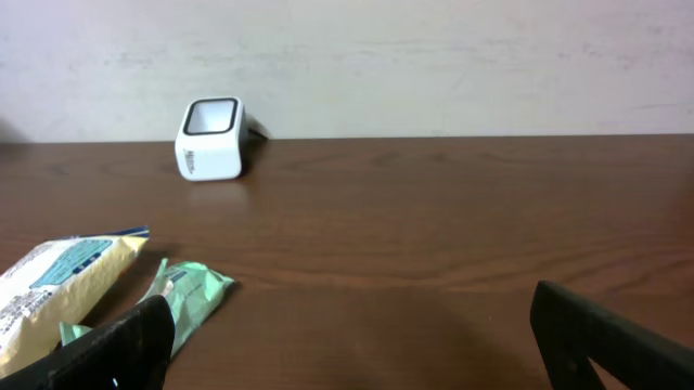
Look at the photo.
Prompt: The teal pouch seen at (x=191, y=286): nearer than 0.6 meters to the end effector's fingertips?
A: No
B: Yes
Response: B

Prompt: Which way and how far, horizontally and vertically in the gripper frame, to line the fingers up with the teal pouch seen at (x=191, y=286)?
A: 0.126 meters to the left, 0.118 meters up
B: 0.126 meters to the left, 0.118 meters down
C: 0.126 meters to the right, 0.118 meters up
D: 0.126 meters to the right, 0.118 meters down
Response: B

